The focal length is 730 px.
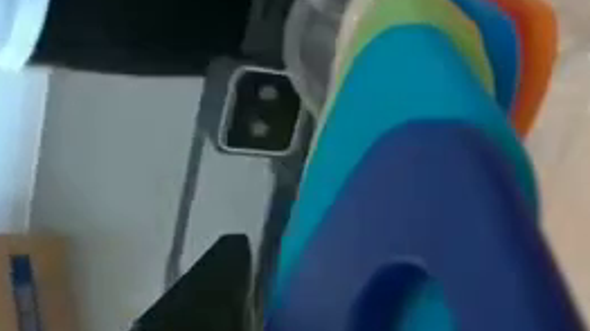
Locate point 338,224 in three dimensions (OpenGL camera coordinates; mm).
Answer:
(4, -6, -71)

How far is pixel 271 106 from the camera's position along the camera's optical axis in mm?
362

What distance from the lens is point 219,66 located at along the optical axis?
35.5 centimetres

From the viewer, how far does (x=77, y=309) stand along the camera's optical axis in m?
3.225

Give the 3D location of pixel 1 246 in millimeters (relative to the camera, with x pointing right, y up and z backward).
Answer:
(-1384, -381, -3343)

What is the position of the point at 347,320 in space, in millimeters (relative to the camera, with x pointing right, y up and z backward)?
(4, -14, -65)

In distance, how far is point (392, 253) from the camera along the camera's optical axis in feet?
0.203

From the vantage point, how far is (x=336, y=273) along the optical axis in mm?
69

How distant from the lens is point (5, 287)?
3.196m

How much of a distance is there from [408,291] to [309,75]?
1.021ft

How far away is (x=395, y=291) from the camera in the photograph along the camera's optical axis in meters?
0.062

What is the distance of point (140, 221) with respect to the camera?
274.1 cm

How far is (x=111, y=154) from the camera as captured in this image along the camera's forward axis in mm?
3001
